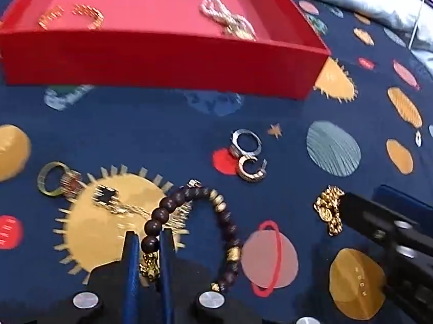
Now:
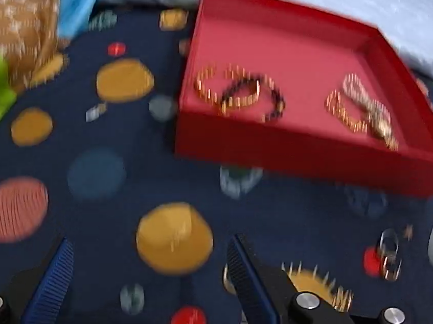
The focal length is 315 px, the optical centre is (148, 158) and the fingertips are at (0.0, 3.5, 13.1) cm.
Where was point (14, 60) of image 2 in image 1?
out of view
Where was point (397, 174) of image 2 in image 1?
[255, 71]
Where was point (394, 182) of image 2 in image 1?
[253, 81]
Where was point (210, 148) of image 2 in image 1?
[38, 70]
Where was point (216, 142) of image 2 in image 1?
[43, 63]
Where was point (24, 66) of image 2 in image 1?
out of view
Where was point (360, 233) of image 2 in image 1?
[207, 135]
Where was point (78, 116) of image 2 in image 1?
out of view
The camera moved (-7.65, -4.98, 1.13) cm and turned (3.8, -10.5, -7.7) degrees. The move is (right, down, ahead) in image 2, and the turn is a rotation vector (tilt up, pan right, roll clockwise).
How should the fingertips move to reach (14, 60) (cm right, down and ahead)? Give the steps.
Same point in image 1: out of view, so can't triangulate
Estimated depth ≈ 27.3 cm
Right of the camera ≈ -12.8 cm
Down from the camera ≈ -9.3 cm
Offset = (right, down, depth) − fingertips = (-12.8, -9.3, 27.3) − (0.0, 3.5, 13.1) = (-12.8, -12.8, 14.2) cm
Would the fingertips close on that exact spot? no
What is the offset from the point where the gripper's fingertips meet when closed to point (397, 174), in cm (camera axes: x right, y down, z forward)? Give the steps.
Same point in image 1: (255, 71)
Lens distortion: too large to triangulate
Estimated depth ≈ 18.4 cm
Right of the camera ≈ 19.0 cm
Down from the camera ≈ 1.2 cm
Offset = (right, down, depth) − fingertips = (19.0, 1.2, 18.4) − (0.0, 3.5, 13.1) = (19.0, -2.3, 5.3) cm
Would the fingertips close on that exact spot? no
